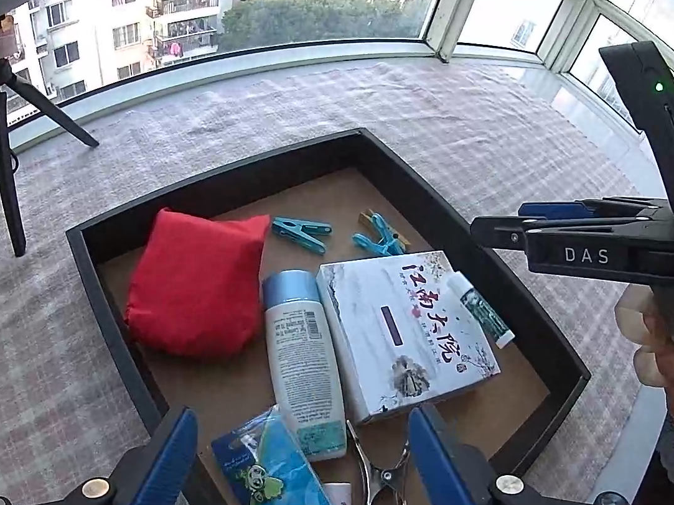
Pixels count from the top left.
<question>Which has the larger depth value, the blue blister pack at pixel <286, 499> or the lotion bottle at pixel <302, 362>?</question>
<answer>The lotion bottle is deeper.</answer>
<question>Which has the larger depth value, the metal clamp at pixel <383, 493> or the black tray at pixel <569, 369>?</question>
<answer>The black tray is deeper.</answer>
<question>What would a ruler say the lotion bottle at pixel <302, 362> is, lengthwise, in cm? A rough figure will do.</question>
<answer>Around 14 cm, longest side.</answer>
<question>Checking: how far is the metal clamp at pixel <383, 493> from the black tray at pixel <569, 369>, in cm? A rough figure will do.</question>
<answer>~20 cm</answer>
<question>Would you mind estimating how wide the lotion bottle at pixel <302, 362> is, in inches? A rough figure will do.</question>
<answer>Around 2 in, I'd say.</answer>
